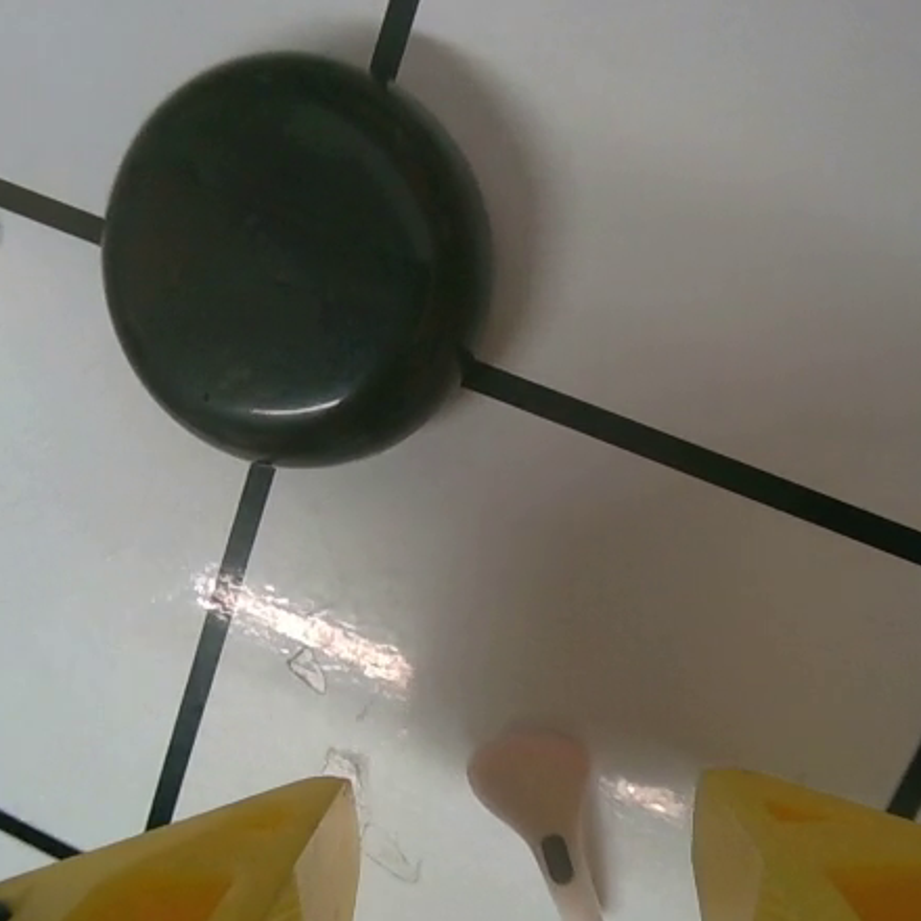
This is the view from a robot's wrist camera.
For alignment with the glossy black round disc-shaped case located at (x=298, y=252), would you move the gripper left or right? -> Left
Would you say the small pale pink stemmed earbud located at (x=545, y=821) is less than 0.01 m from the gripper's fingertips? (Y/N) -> N
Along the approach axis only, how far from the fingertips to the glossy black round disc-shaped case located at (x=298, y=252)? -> 0.031 m
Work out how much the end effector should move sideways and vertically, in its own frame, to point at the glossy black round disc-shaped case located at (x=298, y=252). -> 0.026 m left and 0.056 m up
